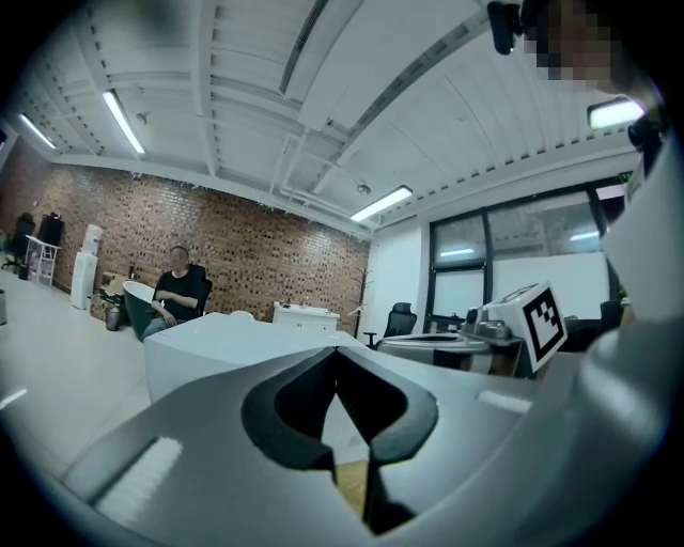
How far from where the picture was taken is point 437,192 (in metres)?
2.22

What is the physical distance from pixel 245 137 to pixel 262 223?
1.38 metres

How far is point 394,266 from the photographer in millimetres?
2911

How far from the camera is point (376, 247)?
3441mm

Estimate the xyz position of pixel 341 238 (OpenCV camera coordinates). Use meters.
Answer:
(0.043, -0.686, 3.349)

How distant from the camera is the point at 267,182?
257.4cm

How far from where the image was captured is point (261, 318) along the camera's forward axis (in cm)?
249.4

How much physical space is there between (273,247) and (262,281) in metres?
0.61

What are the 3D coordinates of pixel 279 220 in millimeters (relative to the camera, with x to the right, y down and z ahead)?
(-1076, -913, 2733)

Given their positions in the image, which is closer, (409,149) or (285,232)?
(409,149)

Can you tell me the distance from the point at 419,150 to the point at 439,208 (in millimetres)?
1072

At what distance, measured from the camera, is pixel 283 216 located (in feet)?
9.12

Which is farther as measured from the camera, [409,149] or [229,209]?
[229,209]

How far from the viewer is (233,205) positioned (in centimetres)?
234.7

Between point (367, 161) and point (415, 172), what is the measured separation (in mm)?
699

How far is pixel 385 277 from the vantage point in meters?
3.06

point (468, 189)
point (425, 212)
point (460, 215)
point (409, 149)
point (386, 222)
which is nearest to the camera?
point (409, 149)
